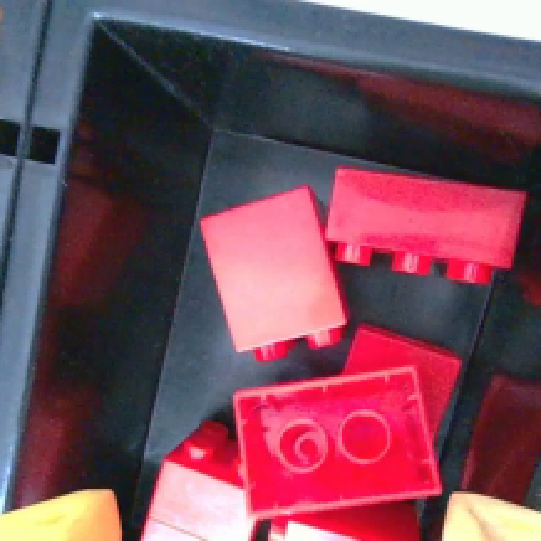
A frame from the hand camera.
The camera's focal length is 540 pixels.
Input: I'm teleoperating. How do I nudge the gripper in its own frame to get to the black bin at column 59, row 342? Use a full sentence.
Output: The gripper-frame move from the fingertips to the black bin at column 59, row 342 is 2.0 inches to the left, 0.6 inches up and 1.4 inches forward.
